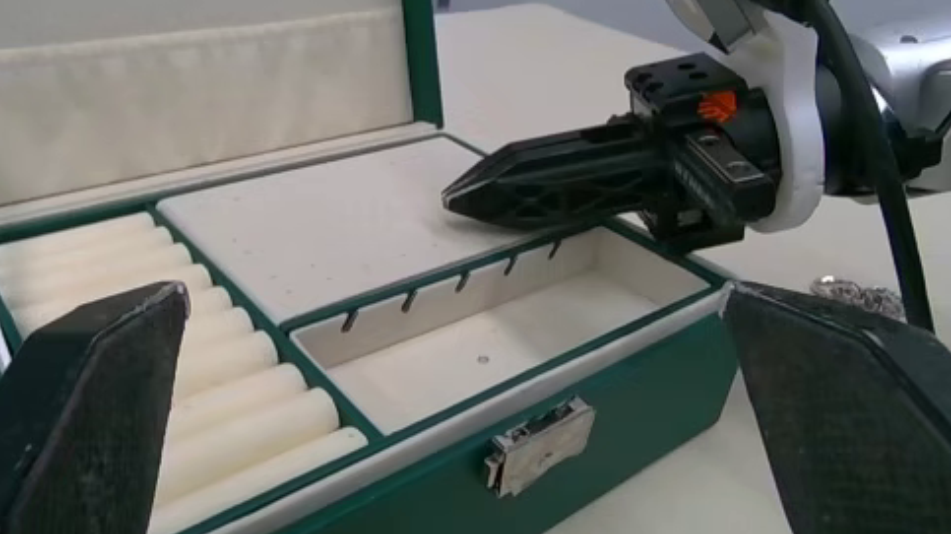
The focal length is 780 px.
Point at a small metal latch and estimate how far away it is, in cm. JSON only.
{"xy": [544, 440], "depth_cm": 19.9}
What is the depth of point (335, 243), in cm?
27.5
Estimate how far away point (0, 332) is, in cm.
21.4
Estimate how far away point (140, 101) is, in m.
0.301
